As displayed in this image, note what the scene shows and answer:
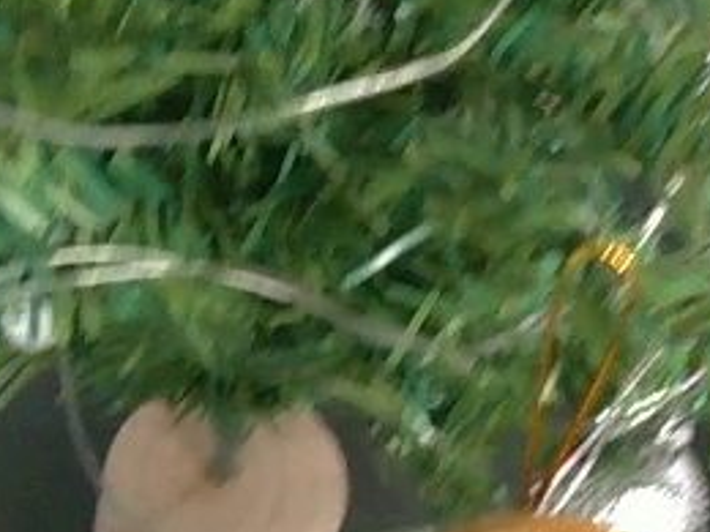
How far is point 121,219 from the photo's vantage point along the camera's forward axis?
17.9cm

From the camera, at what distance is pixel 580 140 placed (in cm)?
16.9

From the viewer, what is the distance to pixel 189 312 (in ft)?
0.586

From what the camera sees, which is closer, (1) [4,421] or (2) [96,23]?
(2) [96,23]

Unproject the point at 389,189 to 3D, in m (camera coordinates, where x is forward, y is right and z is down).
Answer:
(0.170, 0.006, -0.012)

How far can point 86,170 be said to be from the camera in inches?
7.00

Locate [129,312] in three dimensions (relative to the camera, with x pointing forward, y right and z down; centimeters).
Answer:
(17.7, -3.5, 0.7)

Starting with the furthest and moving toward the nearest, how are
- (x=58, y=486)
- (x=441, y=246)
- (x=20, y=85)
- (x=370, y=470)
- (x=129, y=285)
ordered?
(x=370, y=470) > (x=58, y=486) > (x=441, y=246) > (x=129, y=285) > (x=20, y=85)

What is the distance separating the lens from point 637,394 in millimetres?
231

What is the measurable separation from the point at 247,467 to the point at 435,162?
23.5cm

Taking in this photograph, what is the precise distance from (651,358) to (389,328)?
0.070 metres

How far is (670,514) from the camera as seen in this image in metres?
0.249

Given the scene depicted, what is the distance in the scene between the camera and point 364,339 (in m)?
0.200

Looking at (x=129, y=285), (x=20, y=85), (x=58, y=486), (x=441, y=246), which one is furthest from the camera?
(x=58, y=486)

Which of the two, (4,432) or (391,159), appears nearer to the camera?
(391,159)

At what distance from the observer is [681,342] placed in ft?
0.755

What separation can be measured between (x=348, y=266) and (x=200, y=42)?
49 millimetres

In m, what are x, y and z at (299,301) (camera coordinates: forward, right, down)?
(0.184, -0.009, 0.006)

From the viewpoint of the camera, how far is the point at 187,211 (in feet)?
0.603

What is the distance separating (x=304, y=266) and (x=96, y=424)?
26.6 cm

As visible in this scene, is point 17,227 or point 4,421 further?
point 4,421

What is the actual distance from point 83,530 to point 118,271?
263 millimetres
